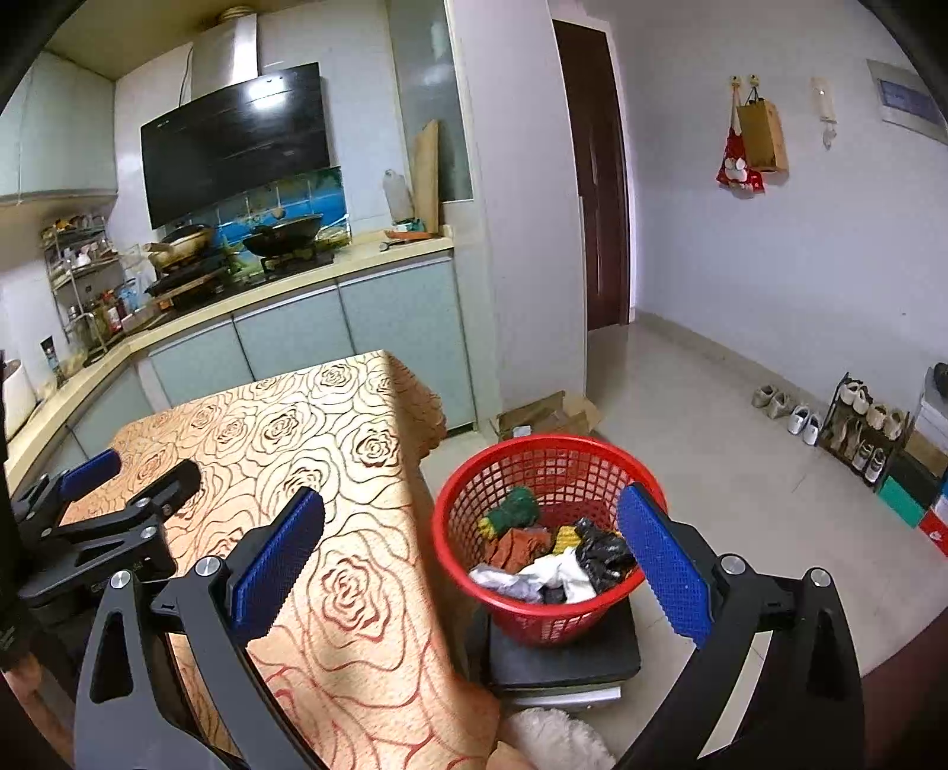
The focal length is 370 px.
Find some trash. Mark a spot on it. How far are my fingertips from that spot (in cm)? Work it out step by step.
Where the fingertips would meet: pixel (474, 489), depth ≈ 12.9 cm
Trash: pixel (518, 512), depth ≈ 37.4 cm
Ahead = object depth - fingertip depth = 37.4 - 12.9 = 24.5 cm
Right of the fingertips ≈ 5.0 cm
Down from the fingertips ≈ 9.5 cm
Distance = √(ahead² + right² + down²) = √(24.5² + 5.0² + 9.5²) = 26.7 cm
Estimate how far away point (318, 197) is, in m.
1.33
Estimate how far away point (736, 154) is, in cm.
107.4
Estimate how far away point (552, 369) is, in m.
1.15
